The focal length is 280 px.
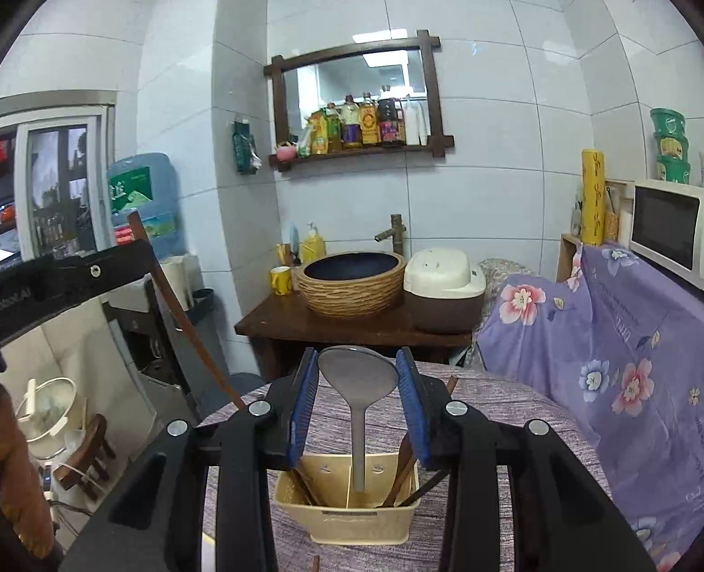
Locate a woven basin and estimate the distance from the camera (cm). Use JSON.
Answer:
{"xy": [352, 282], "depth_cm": 82.6}

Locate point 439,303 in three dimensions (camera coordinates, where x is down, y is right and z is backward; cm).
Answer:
(4.5, 22.8, -70.5)

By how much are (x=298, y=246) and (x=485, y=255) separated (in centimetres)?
83.2

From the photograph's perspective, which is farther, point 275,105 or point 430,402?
point 275,105

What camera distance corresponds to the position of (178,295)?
77.8 centimetres

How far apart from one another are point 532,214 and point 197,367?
1504 millimetres

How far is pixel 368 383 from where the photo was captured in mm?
124

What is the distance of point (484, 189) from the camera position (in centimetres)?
101.1

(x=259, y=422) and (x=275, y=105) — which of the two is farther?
(x=275, y=105)

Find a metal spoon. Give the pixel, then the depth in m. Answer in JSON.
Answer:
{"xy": [359, 382], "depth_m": 0.124}

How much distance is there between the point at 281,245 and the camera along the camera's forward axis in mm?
1264

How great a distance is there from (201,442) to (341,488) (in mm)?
303

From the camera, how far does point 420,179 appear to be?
106.3cm

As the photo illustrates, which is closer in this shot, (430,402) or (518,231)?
(430,402)

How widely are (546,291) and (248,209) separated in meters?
1.084

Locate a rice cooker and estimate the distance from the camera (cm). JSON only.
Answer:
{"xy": [444, 286], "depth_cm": 69.4}

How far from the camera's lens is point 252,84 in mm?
939

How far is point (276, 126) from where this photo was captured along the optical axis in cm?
108.9

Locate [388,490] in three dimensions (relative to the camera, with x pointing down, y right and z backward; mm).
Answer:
(257, 44, -282)

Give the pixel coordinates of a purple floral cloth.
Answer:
[631,355]

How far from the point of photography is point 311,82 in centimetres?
100.9
